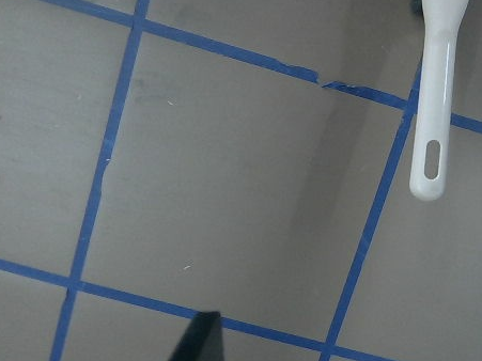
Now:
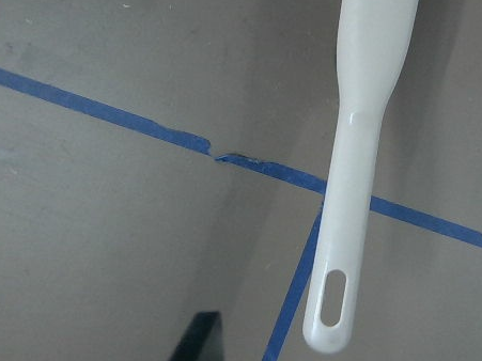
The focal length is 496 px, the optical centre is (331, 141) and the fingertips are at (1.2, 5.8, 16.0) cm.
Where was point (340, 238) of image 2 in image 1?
[434, 118]
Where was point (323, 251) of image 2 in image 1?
[422, 127]
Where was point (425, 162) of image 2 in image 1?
[479, 81]
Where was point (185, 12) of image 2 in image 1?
out of view
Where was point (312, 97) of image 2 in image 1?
[394, 35]
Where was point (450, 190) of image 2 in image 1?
out of view
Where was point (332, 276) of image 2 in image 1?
[431, 144]
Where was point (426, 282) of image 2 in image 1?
out of view
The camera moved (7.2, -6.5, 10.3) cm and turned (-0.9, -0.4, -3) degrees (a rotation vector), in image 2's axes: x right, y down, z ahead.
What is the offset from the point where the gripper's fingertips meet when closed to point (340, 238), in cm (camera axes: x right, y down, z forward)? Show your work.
In image 1: (434, 118)
Lens distortion: small
Corrected for the turn = (434, 118) rotated by (0.9, 0.4, 3) degrees = (439, 116)
Shift in y = 116 - 238 = -122 px
Pixels from centre = 116 - 141 = -25 px
Depth = (focal length * move down - pixels from centre * move ahead) / shift = (496 * (-6.5) - (-25) * 10.3) / (-122) = (-3224 - (-257.5)) / (-122) = -2966.5 / (-122) = 24.3 cm
Right of the camera = (x - centre x) * depth / focal length = (340 - 331) * 24.3 / 496 = 0.4 cm
Down from the camera = (y - centre y) * depth / focal length = (238 - 141) * 24.3 / 496 = 4.8 cm
Offset = (right, down, depth) - fingertips = (0.4, 4.8, 24.3) - (1.2, 5.8, 16.0) = (-0.8, -1.0, 8.3) cm
Between the fingers? no
